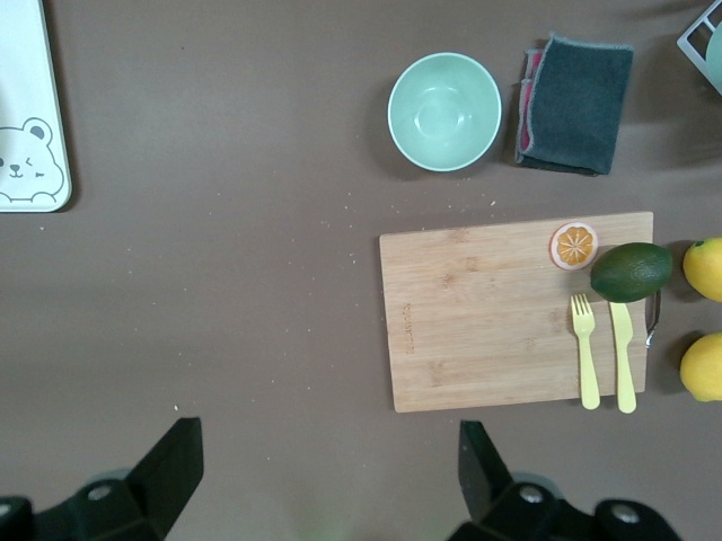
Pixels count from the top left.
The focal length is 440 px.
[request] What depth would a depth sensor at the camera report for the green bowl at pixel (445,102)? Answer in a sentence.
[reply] From the look of it, the green bowl at pixel (445,102) is 491 millimetres from the camera.
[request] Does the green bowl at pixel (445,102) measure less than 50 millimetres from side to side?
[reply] nope
